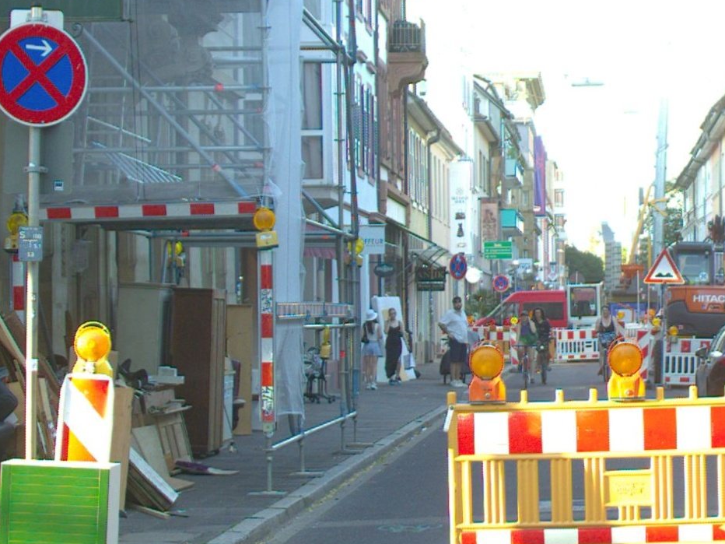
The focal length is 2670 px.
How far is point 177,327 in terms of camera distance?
27.8 meters

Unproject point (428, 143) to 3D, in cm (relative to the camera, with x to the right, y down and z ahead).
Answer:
(177, -344, 7188)

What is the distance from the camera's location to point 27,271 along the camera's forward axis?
23.3 meters

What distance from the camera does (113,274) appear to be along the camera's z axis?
91.4ft

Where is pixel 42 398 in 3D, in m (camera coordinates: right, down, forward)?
(-2.24, 0.88, 18.84)

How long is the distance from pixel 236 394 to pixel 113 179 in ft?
8.40

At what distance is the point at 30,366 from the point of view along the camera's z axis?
2172 cm

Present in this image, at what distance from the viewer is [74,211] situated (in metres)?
22.4

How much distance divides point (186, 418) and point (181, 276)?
7423mm

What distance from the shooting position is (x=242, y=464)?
26702mm

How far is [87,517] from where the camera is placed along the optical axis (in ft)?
48.4

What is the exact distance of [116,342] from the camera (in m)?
23.7

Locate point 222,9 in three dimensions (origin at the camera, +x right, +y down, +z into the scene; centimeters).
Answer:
(-131, -243, 2505)

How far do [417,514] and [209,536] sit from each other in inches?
134

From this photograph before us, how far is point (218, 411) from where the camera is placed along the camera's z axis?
2777cm

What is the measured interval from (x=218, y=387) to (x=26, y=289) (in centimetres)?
483
